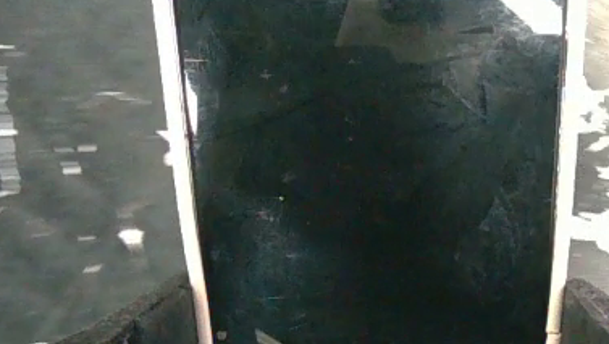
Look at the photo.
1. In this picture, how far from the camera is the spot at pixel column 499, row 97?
Roughly 12.3 centimetres.
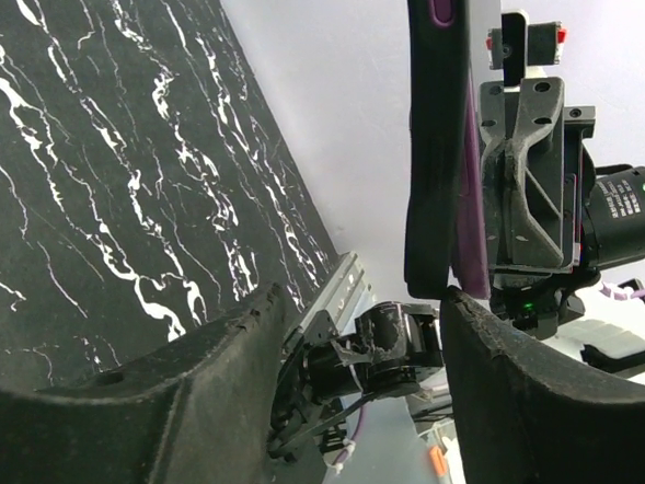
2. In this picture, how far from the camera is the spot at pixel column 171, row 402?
Roughly 6.6 centimetres.
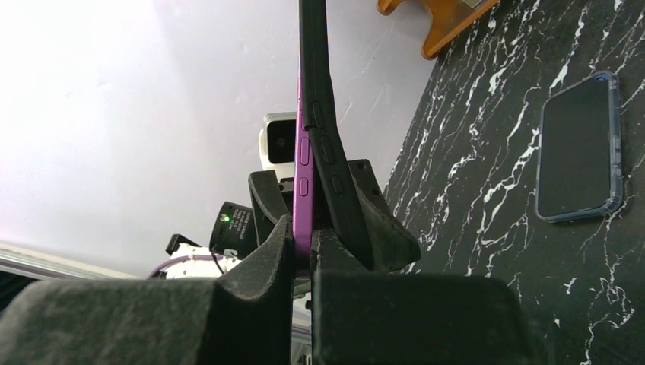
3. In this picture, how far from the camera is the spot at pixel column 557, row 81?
Roughly 38.5 centimetres.
